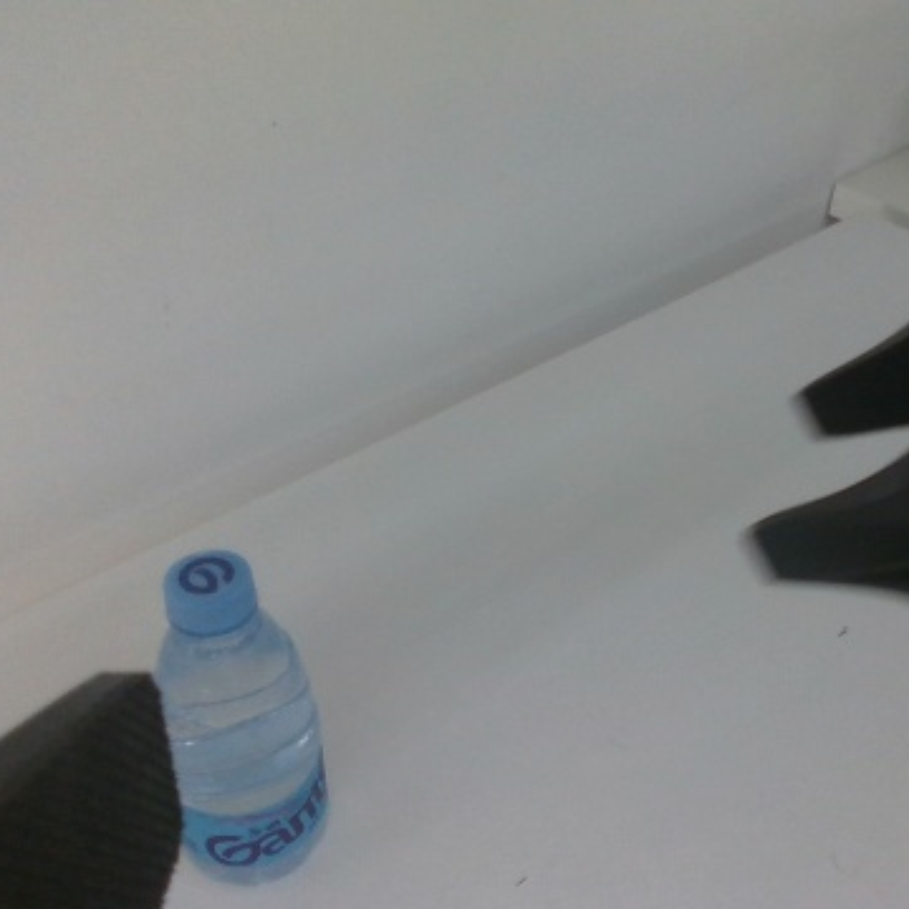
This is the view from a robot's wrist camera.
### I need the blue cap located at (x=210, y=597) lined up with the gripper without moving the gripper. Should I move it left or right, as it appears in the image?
Right

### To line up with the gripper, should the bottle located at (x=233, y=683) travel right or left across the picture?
Right

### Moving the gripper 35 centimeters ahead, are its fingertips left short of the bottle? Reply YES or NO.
NO

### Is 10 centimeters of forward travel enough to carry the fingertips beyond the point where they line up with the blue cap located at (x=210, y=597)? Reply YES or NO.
NO

